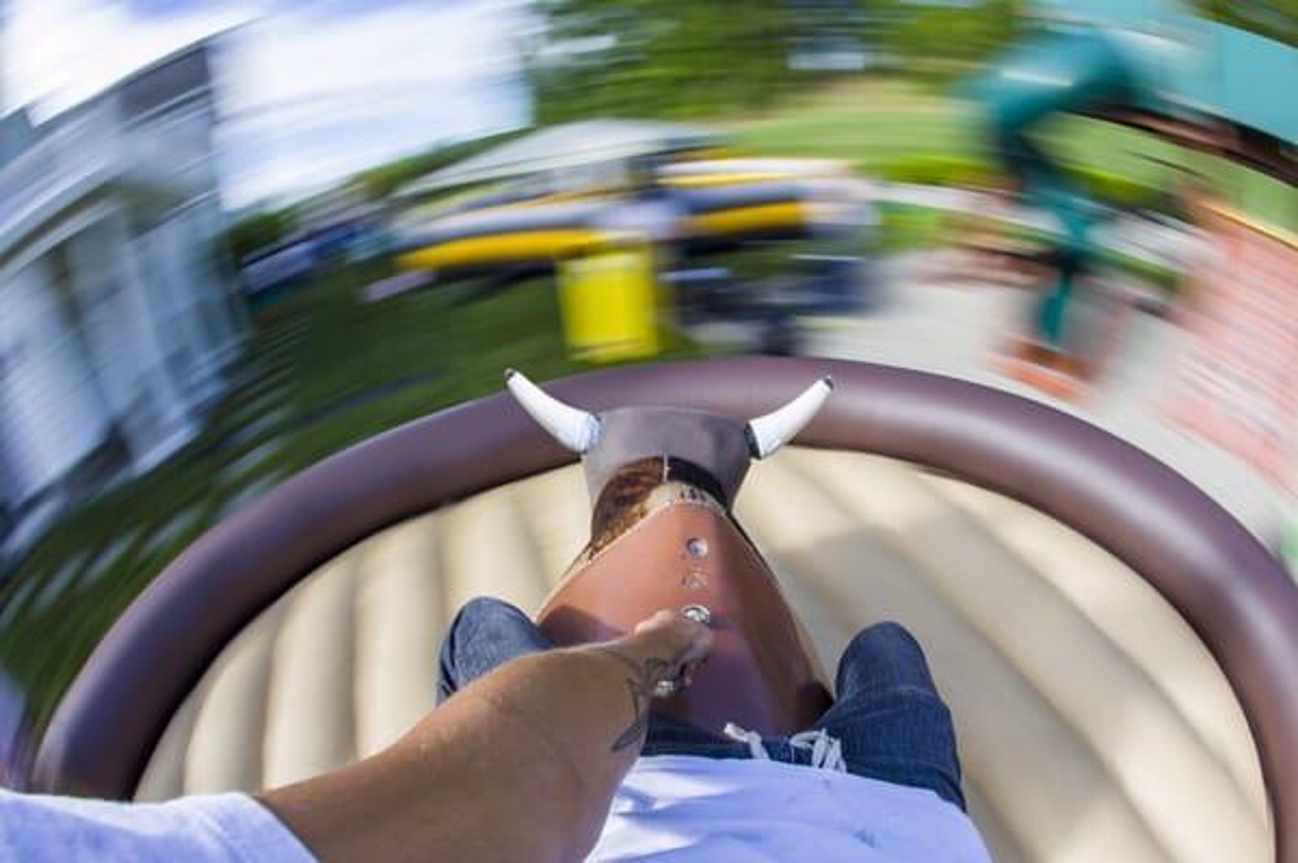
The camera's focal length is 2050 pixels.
* **estimated 3D distance, the brown leather bull body at pixel (695, 576) to the bull head at pixel (669, 435) (meters):** 0.34
* **3D dist the spot at pixel (572, 723) to the spot at pixel (228, 420) (meters):** 2.27
* **straight-line distance the spot at pixel (100, 299) to the spot at pixel (974, 450) (meters):** 1.93
* **the bull head camera distance (meters):** 3.88
